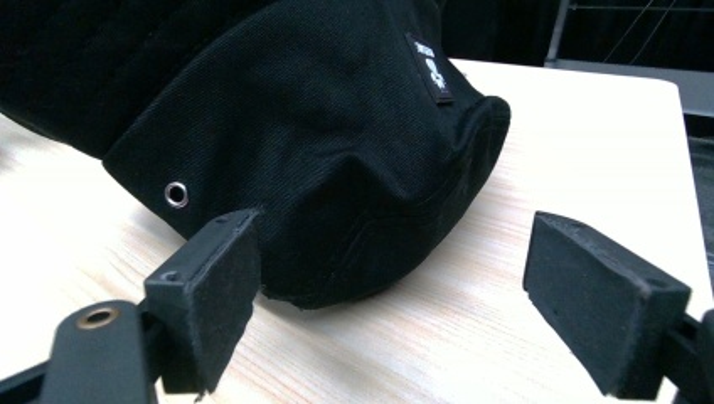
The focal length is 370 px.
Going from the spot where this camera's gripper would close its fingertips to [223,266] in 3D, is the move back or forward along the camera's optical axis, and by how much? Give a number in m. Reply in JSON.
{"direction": "back", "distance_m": 0.038}

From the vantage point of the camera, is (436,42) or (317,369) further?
(436,42)

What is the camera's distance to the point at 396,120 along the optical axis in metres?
0.149

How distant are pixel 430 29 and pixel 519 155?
0.138 m

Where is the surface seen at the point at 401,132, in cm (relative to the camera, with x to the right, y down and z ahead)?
(1.8, -2.8, 14.8)

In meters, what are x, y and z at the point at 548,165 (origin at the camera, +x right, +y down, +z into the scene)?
(0.147, -0.028, 0.280)

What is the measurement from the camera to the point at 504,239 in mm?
214

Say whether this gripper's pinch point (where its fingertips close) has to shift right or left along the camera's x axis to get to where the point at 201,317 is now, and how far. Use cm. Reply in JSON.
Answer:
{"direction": "left", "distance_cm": 3.7}

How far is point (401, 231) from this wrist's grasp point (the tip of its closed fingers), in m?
0.045

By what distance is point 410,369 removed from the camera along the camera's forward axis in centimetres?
15.2

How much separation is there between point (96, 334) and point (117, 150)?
0.114m

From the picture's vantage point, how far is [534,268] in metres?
0.094

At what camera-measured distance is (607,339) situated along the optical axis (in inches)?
2.80

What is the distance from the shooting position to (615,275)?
6.9cm

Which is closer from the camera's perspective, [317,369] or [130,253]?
[317,369]

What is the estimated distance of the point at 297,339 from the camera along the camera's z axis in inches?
6.56

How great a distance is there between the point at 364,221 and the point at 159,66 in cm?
9.8

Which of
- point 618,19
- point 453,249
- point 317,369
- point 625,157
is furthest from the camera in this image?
point 618,19

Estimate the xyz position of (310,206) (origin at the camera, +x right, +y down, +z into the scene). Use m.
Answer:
(-0.018, 0.002, 0.146)

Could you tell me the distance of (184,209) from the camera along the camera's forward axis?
0.511ft

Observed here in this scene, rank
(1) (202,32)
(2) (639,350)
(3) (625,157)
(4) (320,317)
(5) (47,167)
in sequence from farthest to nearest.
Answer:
(5) (47,167)
(3) (625,157)
(4) (320,317)
(1) (202,32)
(2) (639,350)

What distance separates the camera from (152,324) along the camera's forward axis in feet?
0.212

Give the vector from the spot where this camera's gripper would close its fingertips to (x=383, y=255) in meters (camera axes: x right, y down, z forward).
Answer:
(0.003, 0.017, 0.049)

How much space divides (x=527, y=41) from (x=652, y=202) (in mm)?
1771

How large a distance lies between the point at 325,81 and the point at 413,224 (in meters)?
0.068

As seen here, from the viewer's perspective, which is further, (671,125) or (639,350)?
(671,125)

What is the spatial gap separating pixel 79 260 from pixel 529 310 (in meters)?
0.255
